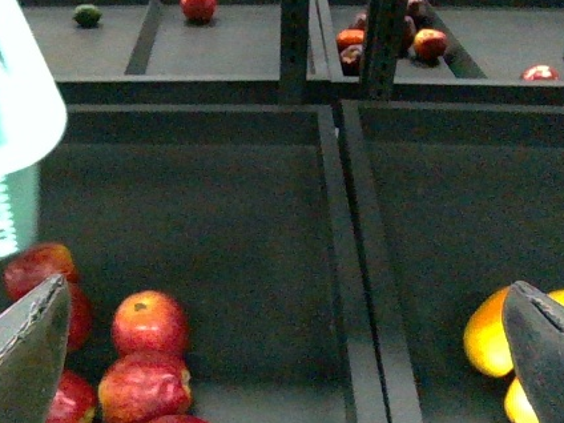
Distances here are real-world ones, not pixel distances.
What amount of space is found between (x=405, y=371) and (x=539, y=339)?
0.42m

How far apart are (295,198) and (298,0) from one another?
0.998 feet

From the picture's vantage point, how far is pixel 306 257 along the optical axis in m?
0.71

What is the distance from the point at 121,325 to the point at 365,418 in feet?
0.78

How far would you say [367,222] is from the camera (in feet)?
2.21

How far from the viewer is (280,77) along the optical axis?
0.86m

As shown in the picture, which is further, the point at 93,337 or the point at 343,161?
the point at 343,161

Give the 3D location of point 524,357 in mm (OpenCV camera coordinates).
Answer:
(42, 25, 97)

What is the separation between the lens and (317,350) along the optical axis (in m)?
0.58

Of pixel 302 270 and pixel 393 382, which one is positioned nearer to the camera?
pixel 393 382

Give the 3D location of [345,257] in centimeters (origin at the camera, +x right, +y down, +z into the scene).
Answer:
(7.3, 5.3, 63.4)

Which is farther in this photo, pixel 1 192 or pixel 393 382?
pixel 393 382

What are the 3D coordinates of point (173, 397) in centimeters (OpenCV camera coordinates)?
(-9.5, 16.1, 46.5)

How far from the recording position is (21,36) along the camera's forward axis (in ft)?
1.03

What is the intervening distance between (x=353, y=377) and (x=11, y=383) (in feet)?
1.46

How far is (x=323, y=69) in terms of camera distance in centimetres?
100.0

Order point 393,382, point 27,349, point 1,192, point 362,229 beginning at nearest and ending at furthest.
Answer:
point 27,349
point 1,192
point 393,382
point 362,229

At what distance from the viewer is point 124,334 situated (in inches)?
19.99

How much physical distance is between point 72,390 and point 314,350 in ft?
0.82

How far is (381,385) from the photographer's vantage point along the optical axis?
48.8cm

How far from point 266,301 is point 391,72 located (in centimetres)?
44.7

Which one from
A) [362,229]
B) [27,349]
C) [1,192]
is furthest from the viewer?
[362,229]

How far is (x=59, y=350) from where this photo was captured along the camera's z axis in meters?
0.10
